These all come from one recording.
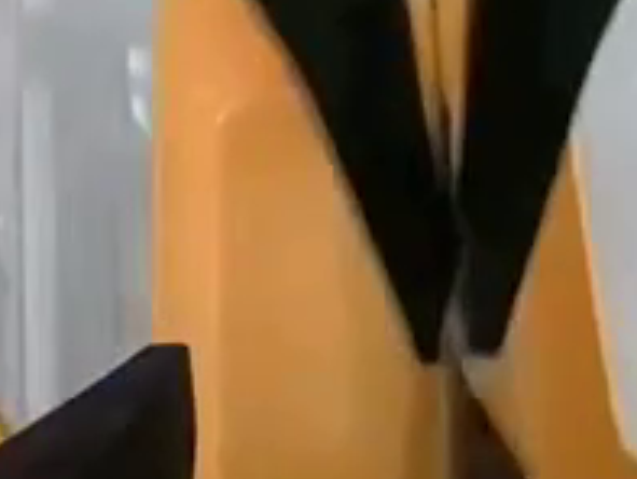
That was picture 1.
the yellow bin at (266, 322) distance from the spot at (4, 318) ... 9 centimetres.
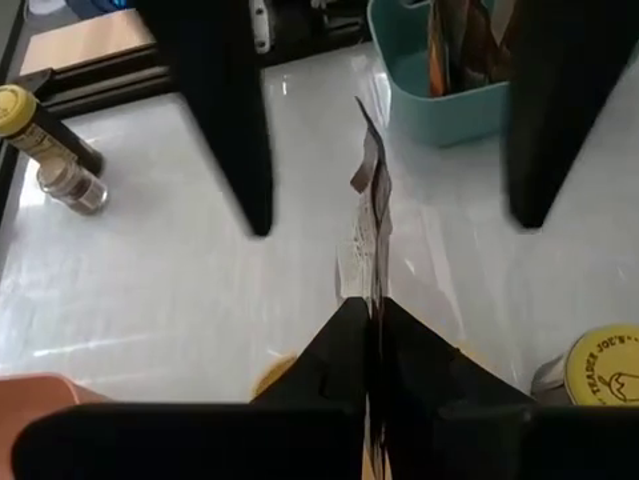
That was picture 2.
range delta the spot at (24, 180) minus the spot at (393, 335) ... 42 centimetres.
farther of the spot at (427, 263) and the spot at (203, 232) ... The spot at (203, 232).
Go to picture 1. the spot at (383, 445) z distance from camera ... 35 centimetres.
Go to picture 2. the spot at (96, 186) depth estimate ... 45 centimetres.
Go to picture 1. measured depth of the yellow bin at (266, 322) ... 37 centimetres.
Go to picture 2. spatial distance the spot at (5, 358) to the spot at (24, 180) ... 21 centimetres.
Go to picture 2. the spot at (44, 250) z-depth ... 45 centimetres.
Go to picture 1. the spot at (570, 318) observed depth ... 34 centimetres.
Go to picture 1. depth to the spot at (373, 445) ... 35 centimetres.
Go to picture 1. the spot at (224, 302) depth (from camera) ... 37 centimetres.
